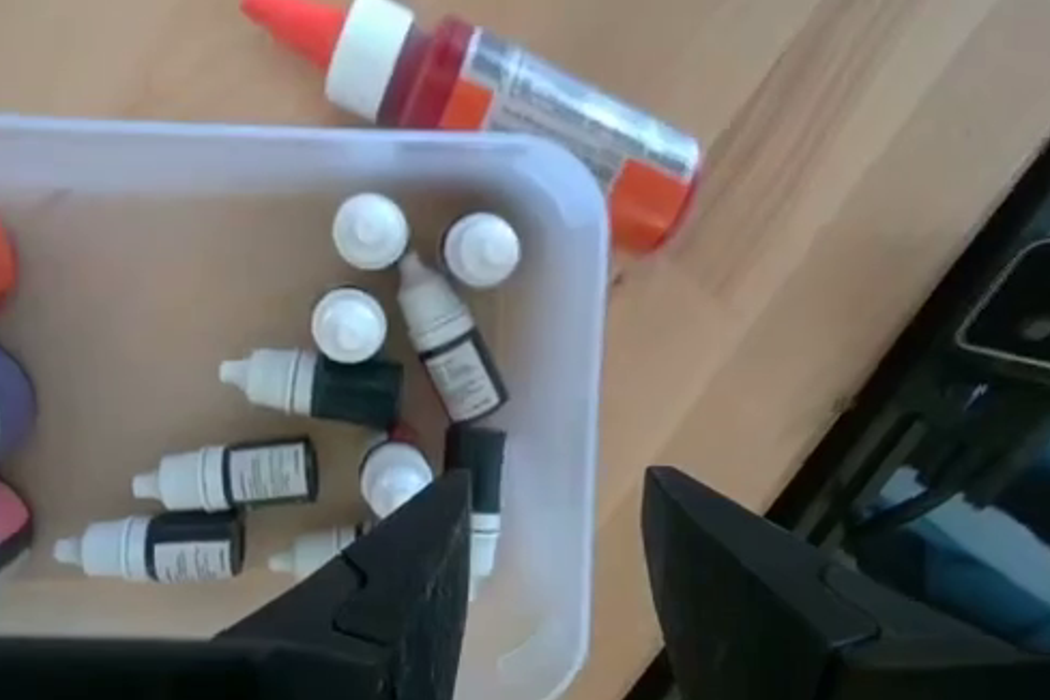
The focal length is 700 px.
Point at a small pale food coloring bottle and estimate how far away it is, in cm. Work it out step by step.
Position in the image: (220, 477)
Edge pixels: (133, 487), (317, 468)
Span in the image = √((317 - 133)² + (487 - 468)²) = 185 px
Actual span ≈ 5.1 cm
Depth = focal length · actual span / span in the image = 700 · 5.1 / 185 = 19.3 cm
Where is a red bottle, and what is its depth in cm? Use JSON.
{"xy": [445, 78], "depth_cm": 16.5}
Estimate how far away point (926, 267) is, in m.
0.23
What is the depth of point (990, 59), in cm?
22.5
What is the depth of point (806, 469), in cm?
23.9
